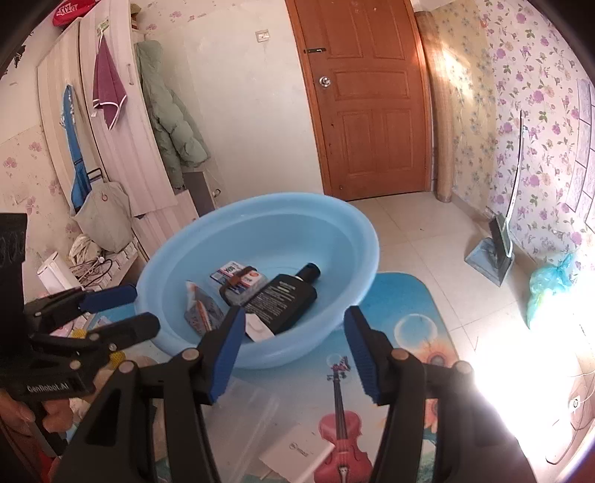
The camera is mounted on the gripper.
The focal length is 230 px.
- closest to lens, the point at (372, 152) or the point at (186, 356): point at (186, 356)
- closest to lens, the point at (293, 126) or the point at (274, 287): point at (274, 287)
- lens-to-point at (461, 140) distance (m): 1.089
